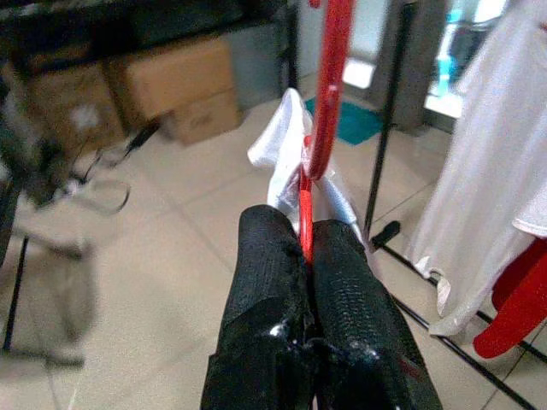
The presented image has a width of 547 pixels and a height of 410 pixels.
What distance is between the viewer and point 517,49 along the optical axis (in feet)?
1.878

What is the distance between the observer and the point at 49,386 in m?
0.884

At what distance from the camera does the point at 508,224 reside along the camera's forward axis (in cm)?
60.3

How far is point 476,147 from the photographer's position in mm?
705

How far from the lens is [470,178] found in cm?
74.2

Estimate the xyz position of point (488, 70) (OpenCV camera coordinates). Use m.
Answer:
(0.401, -0.240, 0.643)

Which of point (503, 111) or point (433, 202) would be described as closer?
point (503, 111)

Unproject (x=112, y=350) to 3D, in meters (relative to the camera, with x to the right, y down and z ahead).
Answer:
(-0.429, 0.405, 0.921)

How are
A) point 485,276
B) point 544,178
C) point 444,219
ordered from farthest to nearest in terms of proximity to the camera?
1. point 444,219
2. point 485,276
3. point 544,178

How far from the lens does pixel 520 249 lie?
22.84 inches

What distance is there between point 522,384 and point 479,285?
340 millimetres

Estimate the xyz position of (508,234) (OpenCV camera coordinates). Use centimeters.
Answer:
(39.6, 5.9, 57.9)

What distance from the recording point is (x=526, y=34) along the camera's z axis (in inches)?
21.62

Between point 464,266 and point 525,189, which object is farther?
point 464,266

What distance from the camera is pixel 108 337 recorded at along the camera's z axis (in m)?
0.950

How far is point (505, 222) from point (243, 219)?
0.673 metres

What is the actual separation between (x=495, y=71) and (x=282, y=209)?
699 millimetres

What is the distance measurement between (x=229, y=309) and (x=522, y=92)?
66.6 centimetres

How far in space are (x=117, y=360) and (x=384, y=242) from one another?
85.6 centimetres

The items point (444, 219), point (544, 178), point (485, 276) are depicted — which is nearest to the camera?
point (544, 178)

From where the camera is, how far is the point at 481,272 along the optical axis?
668 mm

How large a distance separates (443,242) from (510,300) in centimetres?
28.9

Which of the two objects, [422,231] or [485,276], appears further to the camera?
[422,231]
